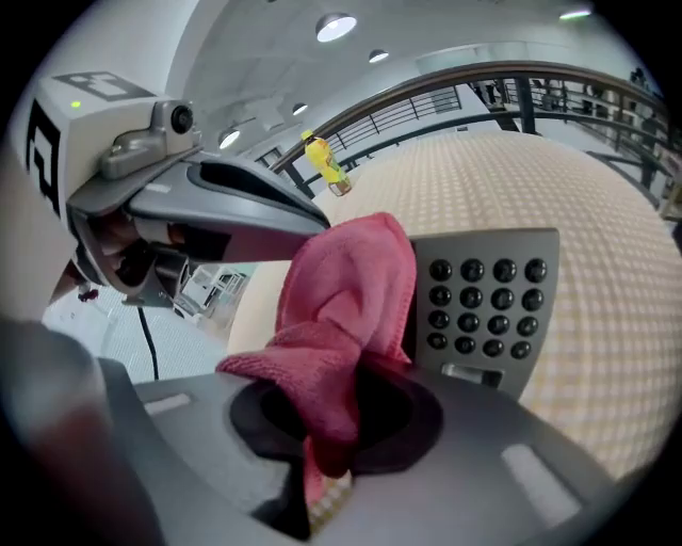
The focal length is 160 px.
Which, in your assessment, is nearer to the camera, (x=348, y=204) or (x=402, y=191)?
(x=402, y=191)

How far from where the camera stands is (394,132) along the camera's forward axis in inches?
204.48

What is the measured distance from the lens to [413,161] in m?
0.396

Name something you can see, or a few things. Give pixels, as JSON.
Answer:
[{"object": "cloth", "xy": [352, 289]}]

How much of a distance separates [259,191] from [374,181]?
44.1cm

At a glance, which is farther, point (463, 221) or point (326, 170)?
point (326, 170)

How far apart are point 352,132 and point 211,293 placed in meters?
7.912

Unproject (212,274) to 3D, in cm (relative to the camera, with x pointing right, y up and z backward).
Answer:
(-292.8, -7.5, -308.2)

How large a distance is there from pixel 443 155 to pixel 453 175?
144mm

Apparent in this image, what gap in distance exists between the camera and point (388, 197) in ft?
1.110

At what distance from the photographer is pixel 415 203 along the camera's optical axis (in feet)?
0.898

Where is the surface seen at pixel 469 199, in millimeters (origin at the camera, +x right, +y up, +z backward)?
(202, 113, -202)

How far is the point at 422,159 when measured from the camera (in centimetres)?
37.8

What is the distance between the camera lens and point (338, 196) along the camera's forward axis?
0.523m

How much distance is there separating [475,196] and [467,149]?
9.74 inches

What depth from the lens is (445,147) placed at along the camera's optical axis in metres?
0.355

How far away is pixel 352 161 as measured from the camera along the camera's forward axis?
84.8 cm

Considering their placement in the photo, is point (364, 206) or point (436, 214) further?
point (364, 206)
